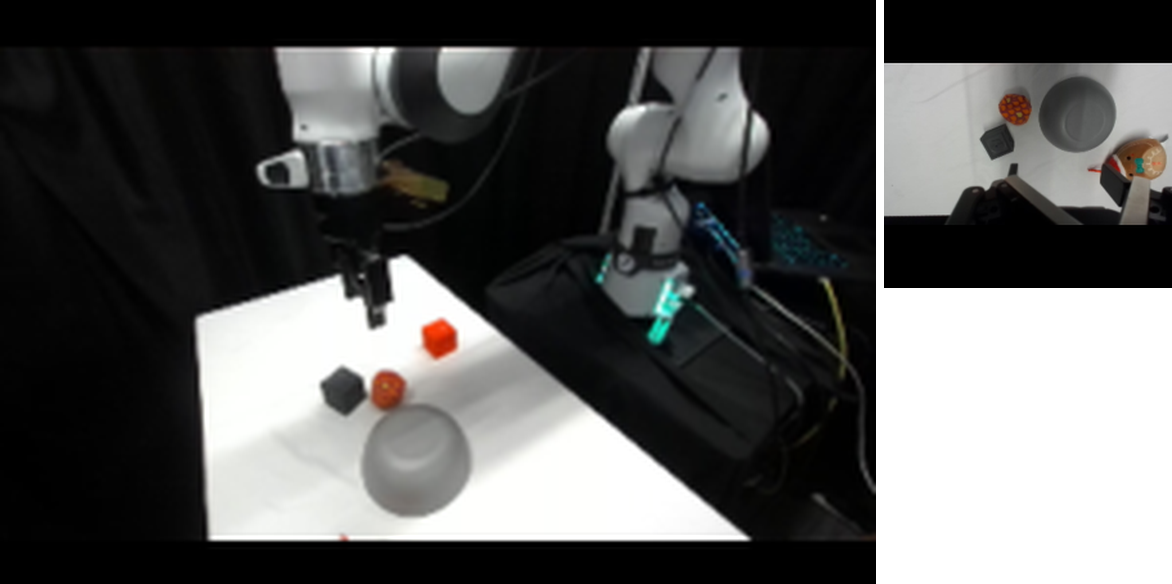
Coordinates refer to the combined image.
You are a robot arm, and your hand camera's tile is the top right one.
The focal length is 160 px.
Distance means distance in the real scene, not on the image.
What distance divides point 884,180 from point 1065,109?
49.8cm

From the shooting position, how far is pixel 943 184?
426mm

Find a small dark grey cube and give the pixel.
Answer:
(997, 140)

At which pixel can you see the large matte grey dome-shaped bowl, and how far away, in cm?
[1077,114], 31.3 cm

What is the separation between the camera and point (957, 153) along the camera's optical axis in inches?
15.63

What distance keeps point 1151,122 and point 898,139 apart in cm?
62.6

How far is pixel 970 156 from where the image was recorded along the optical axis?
0.40 m

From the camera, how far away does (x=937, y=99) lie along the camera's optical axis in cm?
35.2

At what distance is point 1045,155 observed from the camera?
407 mm

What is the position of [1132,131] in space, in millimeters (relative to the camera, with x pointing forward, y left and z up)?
(394, -264, 36)

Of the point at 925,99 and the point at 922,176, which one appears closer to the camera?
the point at 925,99

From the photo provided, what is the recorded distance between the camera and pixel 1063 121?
12.57 inches

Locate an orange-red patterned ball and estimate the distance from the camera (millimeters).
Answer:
[1015, 107], 320 millimeters

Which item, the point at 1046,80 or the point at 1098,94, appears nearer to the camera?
the point at 1098,94

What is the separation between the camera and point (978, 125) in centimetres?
37.5

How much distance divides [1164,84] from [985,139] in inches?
16.90

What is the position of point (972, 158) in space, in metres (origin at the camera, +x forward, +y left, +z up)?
(0.404, 0.147, -0.033)

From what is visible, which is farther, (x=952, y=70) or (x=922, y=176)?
(x=922, y=176)

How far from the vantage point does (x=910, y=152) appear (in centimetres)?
39.1

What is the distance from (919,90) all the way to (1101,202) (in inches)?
21.99
